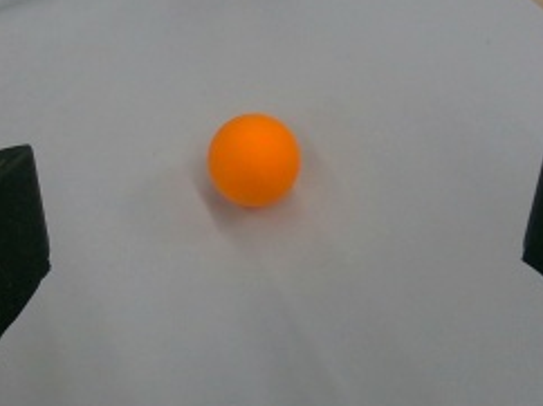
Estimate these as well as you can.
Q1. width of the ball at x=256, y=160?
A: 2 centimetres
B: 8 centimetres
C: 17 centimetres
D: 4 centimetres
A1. D

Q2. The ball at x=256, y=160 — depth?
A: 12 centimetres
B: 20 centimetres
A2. B

